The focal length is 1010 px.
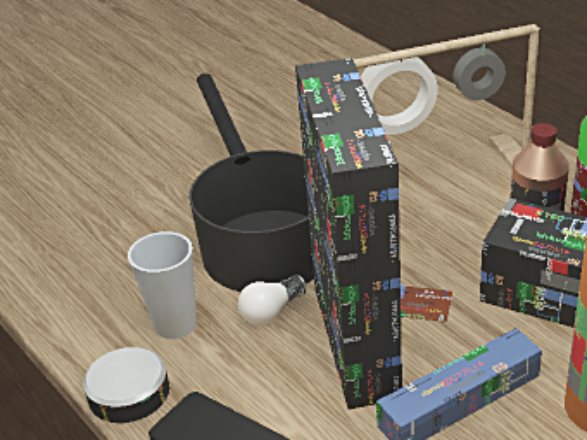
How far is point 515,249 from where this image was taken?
1.099m

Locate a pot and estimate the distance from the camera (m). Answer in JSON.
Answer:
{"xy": [251, 206], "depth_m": 1.330}

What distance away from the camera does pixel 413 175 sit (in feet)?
4.547

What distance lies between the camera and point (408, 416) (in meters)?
0.984

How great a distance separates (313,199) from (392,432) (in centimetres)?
25.4

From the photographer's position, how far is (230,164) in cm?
128.4

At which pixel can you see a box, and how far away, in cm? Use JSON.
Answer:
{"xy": [353, 228], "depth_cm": 91.0}

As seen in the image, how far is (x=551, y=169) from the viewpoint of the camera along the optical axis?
1165 millimetres

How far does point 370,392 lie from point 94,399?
28.3cm

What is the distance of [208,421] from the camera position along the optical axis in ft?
3.435

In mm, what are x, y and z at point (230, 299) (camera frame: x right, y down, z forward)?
(-74, 94, 1209)

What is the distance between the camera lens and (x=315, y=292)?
120.7 centimetres

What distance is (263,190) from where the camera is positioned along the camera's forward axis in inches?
51.94

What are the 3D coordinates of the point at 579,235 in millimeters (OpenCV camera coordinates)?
(321, 17, 1109)
